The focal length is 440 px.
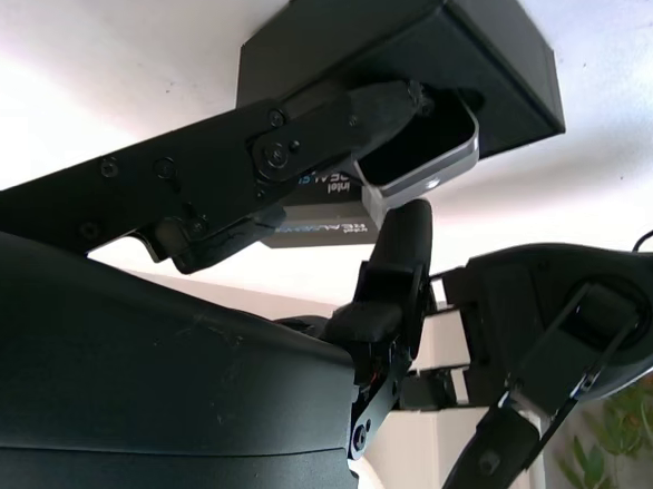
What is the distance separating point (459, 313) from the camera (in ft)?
0.77

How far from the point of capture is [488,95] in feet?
0.42

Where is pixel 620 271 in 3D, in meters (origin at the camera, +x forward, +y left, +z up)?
(0.177, -0.119, -0.011)

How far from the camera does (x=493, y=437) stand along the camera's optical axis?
179 mm

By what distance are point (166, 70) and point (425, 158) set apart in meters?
0.12

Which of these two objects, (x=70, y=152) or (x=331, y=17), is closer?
(x=331, y=17)

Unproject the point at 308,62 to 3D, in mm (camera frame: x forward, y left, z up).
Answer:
(129, 5, 54)

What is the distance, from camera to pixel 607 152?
0.787 feet

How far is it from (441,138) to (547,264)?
99 mm

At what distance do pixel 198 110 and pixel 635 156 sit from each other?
0.24m

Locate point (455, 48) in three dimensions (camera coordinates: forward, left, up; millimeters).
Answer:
(110, -32, 49)

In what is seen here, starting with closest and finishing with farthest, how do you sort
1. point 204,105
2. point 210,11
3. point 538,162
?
point 210,11
point 204,105
point 538,162

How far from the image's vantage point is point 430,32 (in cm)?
10.4

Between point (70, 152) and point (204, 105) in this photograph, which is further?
point (70, 152)

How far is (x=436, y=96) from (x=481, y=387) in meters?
0.16

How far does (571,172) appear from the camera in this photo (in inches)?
10.39

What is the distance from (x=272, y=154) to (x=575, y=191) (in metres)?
0.27

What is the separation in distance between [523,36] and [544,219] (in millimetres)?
248

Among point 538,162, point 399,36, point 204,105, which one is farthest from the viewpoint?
point 538,162

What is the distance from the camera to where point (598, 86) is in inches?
7.26

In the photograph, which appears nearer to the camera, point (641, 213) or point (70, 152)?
point (70, 152)

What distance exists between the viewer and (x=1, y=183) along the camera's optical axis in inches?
12.65

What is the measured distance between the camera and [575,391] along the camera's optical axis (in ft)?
0.56
